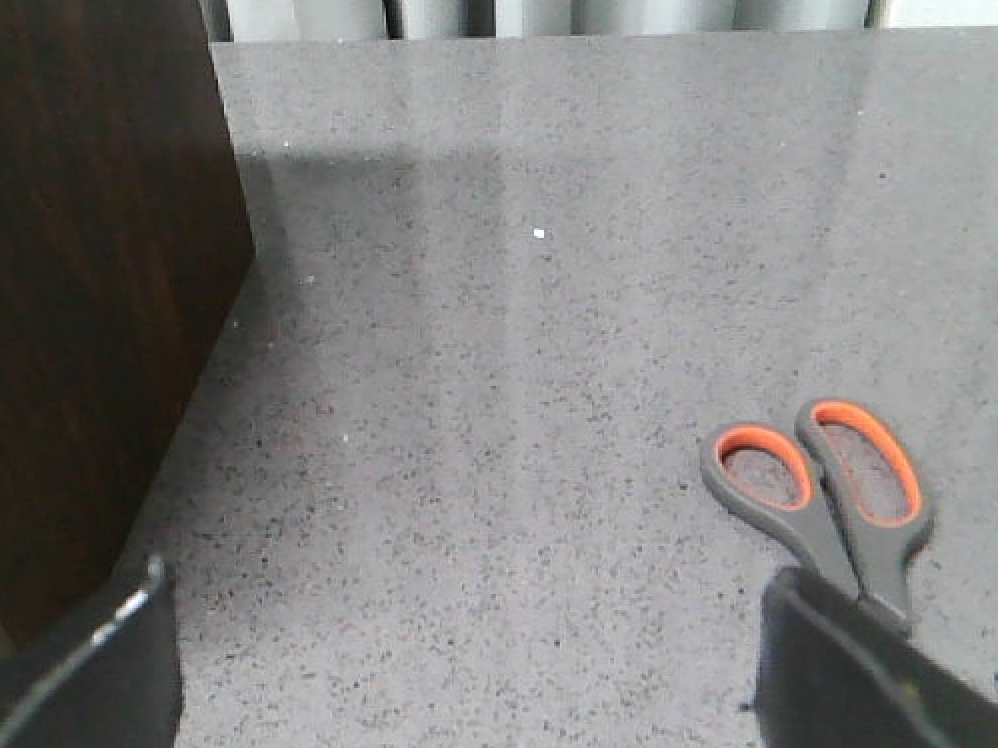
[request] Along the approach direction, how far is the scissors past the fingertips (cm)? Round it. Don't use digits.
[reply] nineteen centimetres
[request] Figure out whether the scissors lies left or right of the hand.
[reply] right
